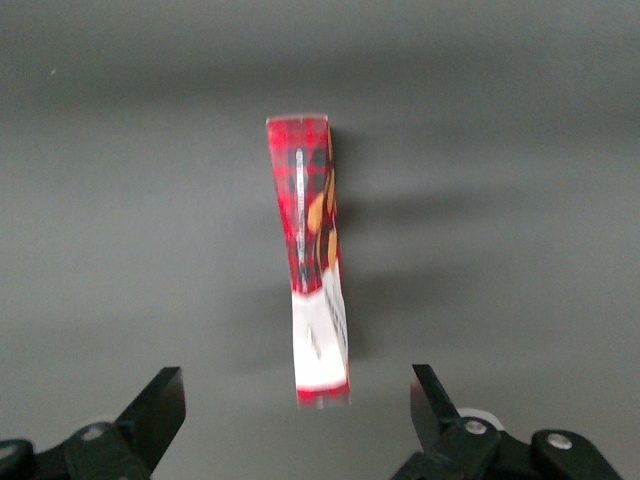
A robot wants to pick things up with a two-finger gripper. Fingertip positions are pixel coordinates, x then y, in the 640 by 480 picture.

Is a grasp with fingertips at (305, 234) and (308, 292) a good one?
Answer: No

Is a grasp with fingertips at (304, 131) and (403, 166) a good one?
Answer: No

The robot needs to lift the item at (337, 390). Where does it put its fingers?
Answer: [[277, 266], [336, 261]]

